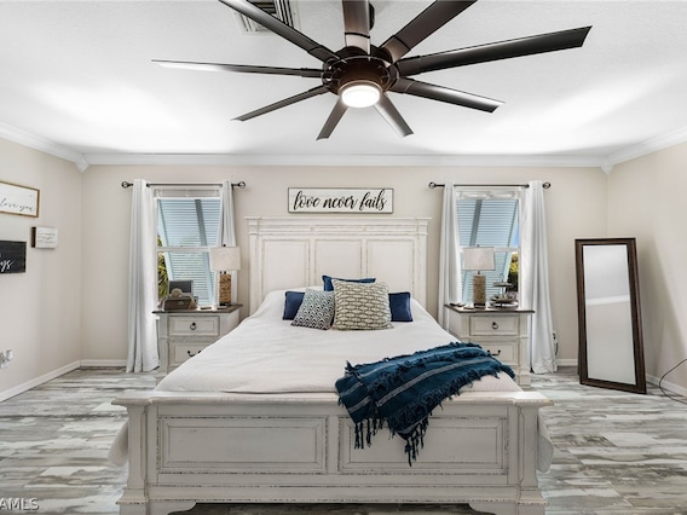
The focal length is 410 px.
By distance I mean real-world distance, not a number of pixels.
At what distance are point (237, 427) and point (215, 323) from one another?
209 cm

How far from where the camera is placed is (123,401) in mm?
1994

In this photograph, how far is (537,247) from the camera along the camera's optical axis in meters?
4.51

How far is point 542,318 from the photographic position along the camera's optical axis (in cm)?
449

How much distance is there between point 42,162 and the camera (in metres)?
4.10

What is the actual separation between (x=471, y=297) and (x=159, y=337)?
11.0 ft

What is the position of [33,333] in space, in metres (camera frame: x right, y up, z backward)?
(-3.03, -0.74, -3.98)

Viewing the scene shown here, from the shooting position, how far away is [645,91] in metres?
2.81

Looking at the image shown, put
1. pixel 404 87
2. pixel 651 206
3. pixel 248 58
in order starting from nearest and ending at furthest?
1. pixel 404 87
2. pixel 248 58
3. pixel 651 206

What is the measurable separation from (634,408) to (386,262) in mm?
2534

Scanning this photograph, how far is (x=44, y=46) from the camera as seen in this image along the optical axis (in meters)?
2.20

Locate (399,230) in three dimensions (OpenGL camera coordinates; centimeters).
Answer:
(61, 30, -449)

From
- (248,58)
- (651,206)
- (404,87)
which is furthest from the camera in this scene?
(651,206)

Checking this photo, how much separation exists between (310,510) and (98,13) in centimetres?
262

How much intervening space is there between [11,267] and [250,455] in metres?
3.13

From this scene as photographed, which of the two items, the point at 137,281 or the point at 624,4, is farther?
the point at 137,281

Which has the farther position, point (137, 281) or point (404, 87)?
point (137, 281)

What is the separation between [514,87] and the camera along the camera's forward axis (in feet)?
9.04

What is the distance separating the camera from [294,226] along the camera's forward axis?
448cm

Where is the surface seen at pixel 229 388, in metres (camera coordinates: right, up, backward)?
(-0.58, -0.67, -2.09)

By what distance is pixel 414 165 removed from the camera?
4.62 m

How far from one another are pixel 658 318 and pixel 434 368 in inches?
126

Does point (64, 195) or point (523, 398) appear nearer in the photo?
point (523, 398)
